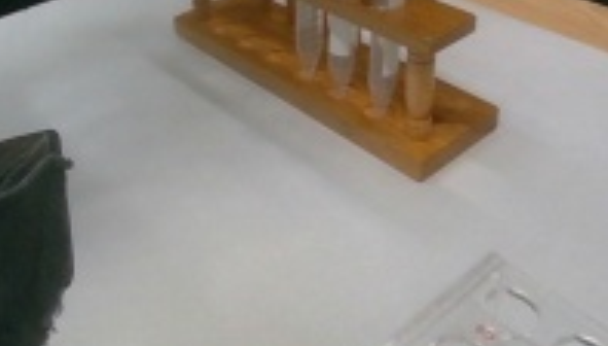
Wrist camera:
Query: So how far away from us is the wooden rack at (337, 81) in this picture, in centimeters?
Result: 38.7 centimeters
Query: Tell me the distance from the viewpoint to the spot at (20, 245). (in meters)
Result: 0.078 meters
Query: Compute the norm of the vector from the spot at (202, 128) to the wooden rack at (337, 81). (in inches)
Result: 3.4 inches
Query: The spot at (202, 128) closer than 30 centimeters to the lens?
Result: nope
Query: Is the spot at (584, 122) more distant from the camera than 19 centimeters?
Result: yep
